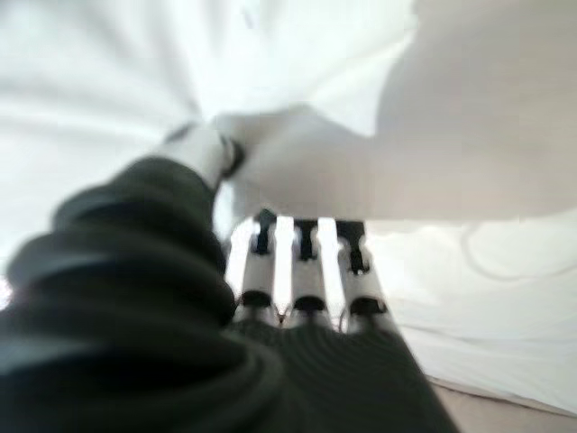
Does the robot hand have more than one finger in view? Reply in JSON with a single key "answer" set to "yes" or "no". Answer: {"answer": "yes"}
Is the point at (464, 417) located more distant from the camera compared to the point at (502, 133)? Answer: yep
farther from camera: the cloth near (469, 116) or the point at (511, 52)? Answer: the cloth near (469, 116)
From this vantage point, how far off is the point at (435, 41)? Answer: ~7.3 in
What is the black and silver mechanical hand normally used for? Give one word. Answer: Grasping
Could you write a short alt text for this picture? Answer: Black and silver robot hand against white fabric
